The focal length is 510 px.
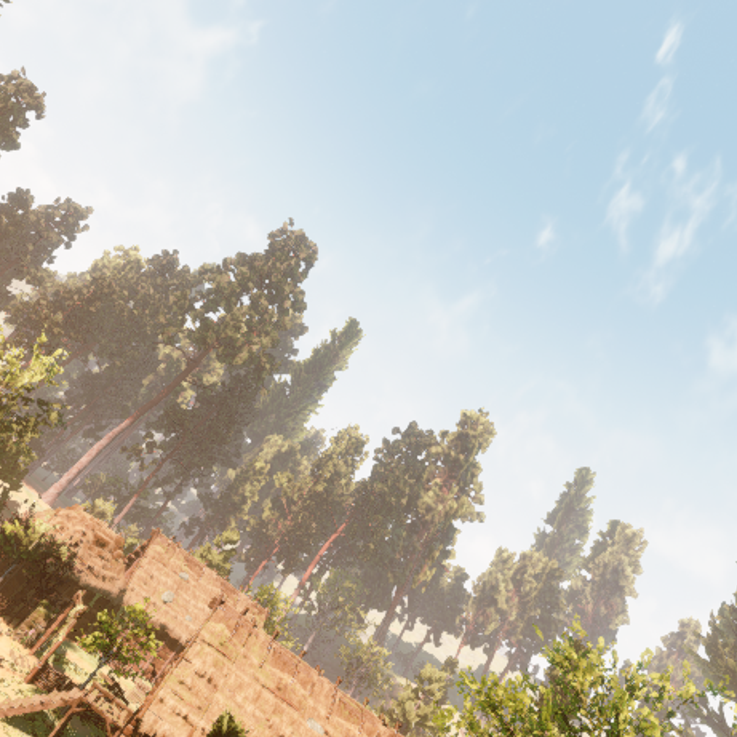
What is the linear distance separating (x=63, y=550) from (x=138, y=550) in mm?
11494

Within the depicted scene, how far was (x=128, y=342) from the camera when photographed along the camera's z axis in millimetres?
75388

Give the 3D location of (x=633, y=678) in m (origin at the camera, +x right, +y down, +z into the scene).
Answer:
(12.05, 14.00, 23.75)

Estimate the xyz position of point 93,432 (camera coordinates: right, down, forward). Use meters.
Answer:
(-42.07, 9.46, 79.10)

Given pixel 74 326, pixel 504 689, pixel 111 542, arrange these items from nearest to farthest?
pixel 504 689
pixel 111 542
pixel 74 326

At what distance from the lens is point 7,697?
2274 cm

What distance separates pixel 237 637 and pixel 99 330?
63485mm

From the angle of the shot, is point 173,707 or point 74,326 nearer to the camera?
point 173,707

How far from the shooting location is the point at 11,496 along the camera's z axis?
197 feet

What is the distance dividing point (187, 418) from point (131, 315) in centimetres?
1758

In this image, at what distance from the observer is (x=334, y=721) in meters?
25.1

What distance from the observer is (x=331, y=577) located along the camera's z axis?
80379 mm

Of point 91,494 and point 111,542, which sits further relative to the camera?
point 91,494

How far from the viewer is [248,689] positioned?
23.9 metres

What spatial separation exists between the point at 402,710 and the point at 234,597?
26.2 m

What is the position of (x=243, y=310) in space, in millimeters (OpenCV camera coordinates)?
(-18283, -8694, 74701)

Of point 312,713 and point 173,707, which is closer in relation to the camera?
point 173,707

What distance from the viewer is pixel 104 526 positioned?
3854 centimetres

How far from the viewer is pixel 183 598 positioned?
1626 inches

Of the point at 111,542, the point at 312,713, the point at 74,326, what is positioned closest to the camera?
the point at 312,713

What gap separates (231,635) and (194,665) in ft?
7.66

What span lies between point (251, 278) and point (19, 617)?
178ft

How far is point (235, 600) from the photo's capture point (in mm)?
45230
